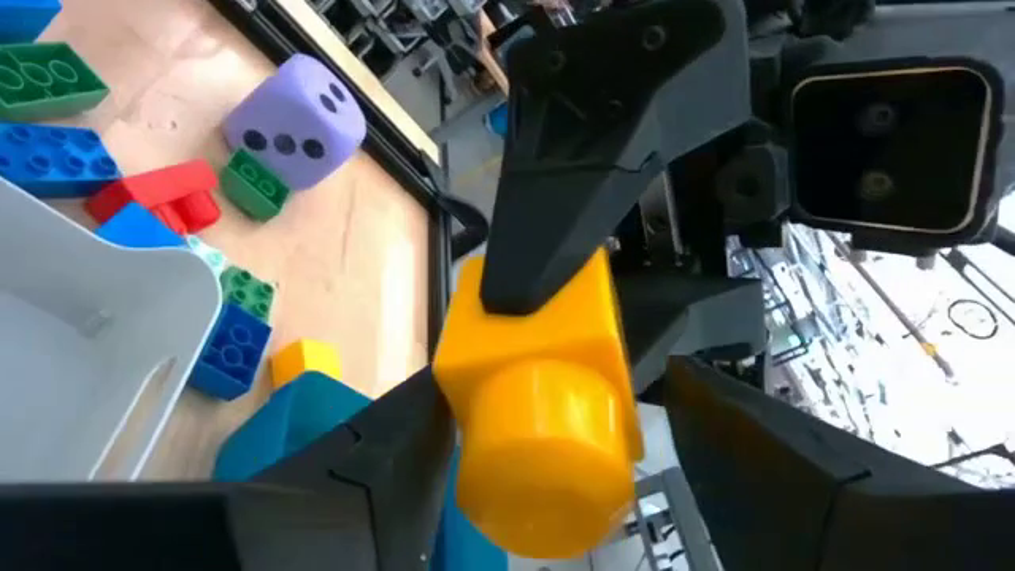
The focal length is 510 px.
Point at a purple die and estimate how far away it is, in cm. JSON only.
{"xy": [297, 124], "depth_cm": 38.4}
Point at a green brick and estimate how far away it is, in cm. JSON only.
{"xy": [251, 184], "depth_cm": 36.7}
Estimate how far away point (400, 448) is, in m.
0.067
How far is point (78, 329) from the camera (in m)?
0.242
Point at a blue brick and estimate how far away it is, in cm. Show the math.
Pixel: (57, 164)
Edge pixels: (57, 197), (62, 127)
Apparent span = √((62 − 57)² + (197 − 127)²) = 70 px
Real span ≈ 3.6 cm
Depth = focal length × real span ÷ apparent span = 510 × 3.6 ÷ 70 = 26.2 cm
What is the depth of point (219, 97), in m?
0.417
